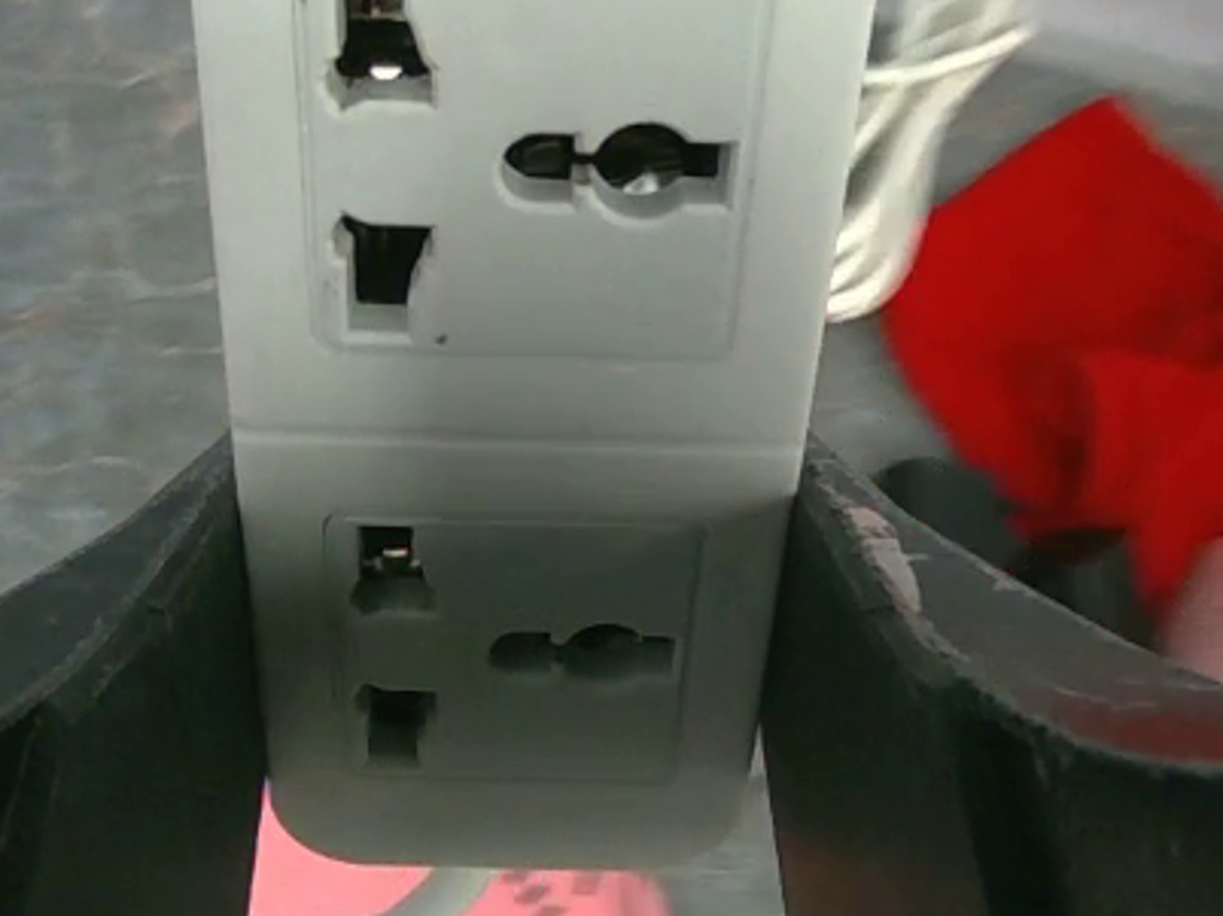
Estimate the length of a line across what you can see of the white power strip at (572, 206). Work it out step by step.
Actual span: about 4.8 cm
Opposite edges: (214, 206), (838, 206)
Span in pixels = 838 - 214 = 624 px
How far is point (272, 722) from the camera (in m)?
0.127
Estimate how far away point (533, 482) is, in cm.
11.4
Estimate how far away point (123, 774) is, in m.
0.084
